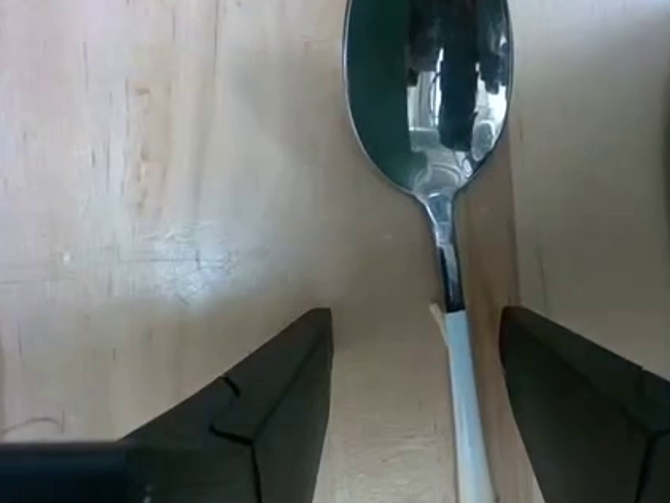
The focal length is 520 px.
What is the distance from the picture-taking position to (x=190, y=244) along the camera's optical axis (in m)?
0.103

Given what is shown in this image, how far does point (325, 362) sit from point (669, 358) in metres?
0.074

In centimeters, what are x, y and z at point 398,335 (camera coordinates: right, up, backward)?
(1.3, -1.7, -10.4)

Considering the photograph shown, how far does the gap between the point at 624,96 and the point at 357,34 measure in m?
0.059

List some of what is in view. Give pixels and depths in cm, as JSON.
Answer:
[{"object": "metal spoon", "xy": [432, 83], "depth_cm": 9.3}]

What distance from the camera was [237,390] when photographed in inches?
2.83

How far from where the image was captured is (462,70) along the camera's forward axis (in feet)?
0.304

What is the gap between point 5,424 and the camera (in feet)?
0.336

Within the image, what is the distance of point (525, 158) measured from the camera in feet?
0.340

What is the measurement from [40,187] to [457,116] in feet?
0.261

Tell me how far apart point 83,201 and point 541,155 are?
9.1 centimetres

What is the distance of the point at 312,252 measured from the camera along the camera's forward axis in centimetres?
10.3

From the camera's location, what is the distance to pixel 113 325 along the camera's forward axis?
103 millimetres

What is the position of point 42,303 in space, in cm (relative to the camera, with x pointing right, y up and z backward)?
(-5.5, -1.0, -10.2)

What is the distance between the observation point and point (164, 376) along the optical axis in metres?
0.103
